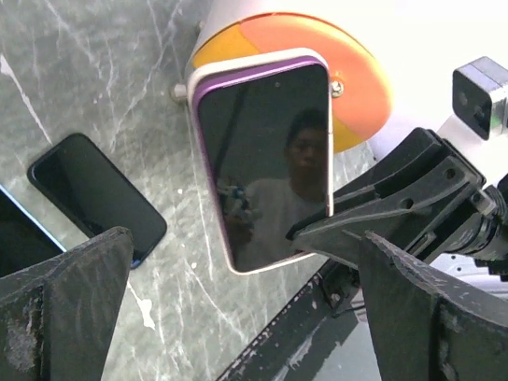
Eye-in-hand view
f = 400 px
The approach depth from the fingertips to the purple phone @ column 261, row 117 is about 7.7 cm.
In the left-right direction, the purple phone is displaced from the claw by 0.7 cm to the right.
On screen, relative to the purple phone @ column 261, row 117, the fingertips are lower.
